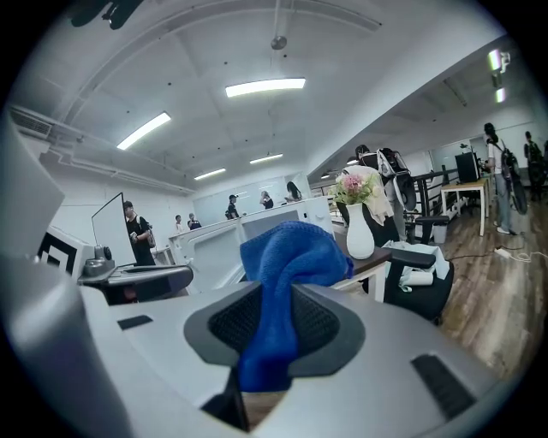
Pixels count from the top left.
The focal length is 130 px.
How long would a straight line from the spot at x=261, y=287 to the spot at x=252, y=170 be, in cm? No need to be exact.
622 cm
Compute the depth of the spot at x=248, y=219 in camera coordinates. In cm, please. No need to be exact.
63 cm
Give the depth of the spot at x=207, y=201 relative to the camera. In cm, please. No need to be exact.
563 cm
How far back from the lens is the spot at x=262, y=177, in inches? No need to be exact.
229 in
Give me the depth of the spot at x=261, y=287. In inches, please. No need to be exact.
4 in
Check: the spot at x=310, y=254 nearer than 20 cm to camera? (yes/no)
Yes
